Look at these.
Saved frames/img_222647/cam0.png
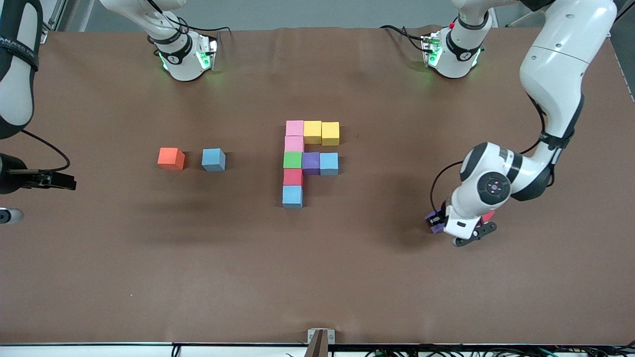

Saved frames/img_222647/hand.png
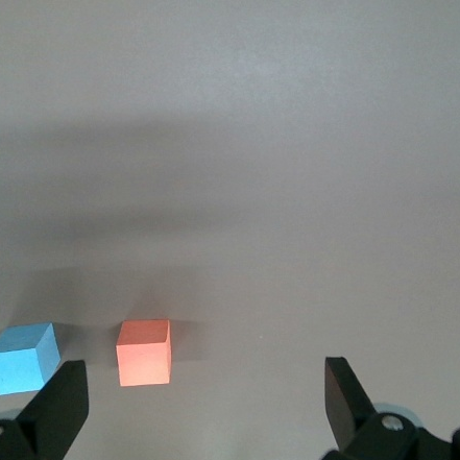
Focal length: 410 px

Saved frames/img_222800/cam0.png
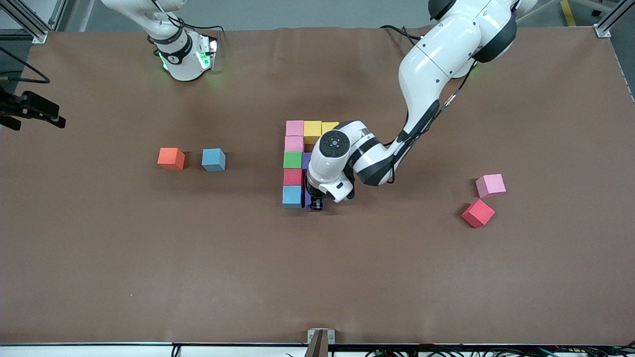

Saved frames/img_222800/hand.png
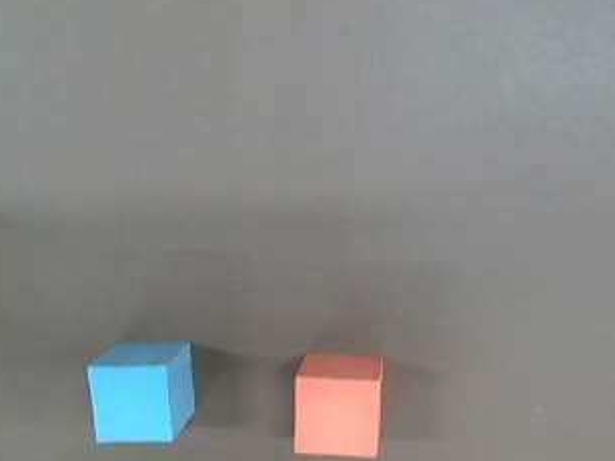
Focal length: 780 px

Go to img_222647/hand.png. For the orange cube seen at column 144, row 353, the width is 6.7 centimetres.
